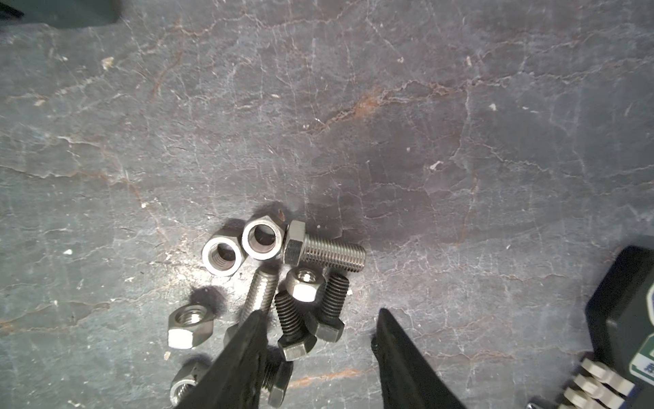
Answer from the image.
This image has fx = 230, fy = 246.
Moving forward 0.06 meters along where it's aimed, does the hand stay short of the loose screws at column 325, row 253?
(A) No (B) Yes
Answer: A
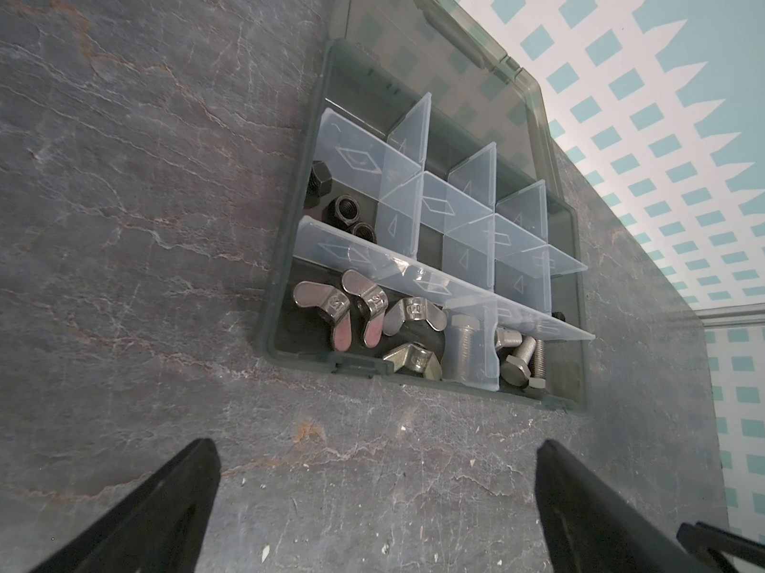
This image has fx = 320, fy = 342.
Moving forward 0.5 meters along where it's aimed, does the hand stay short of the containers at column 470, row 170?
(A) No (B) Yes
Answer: A
